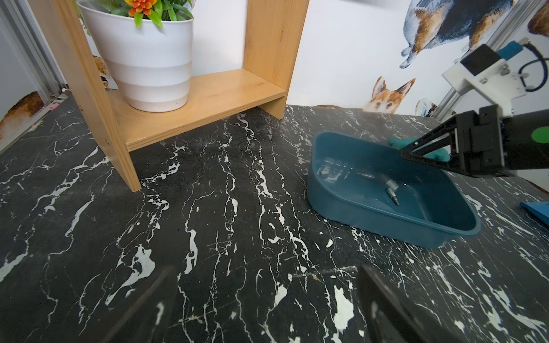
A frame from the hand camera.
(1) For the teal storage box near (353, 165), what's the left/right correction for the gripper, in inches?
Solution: Just about 6.8 inches to the right.
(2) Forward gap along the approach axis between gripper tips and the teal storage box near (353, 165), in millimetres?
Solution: Approx. 290 millimetres.
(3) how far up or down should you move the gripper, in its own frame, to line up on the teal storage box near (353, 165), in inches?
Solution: The gripper should go 3.4 inches down.
